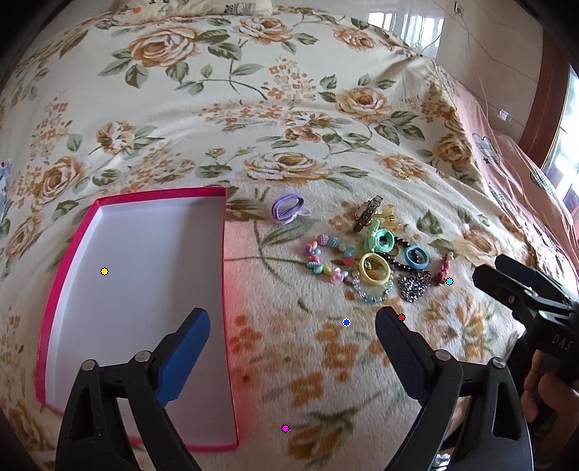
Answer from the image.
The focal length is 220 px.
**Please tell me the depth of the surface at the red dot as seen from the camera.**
199 millimeters

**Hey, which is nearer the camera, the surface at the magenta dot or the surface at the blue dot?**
the surface at the magenta dot

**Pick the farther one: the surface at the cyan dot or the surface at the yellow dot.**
the surface at the cyan dot

